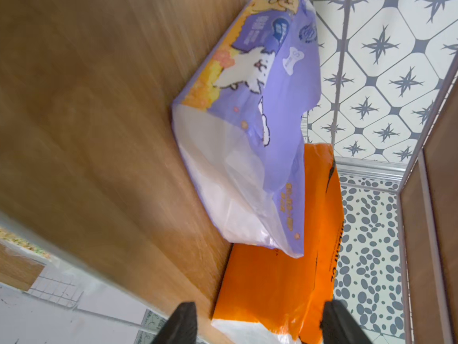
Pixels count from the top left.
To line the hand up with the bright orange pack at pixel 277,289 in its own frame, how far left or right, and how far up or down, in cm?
right by 1.1 / down by 5.6
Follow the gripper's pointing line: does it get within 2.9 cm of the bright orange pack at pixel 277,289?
No.
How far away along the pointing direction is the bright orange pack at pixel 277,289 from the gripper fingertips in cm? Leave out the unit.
5.7
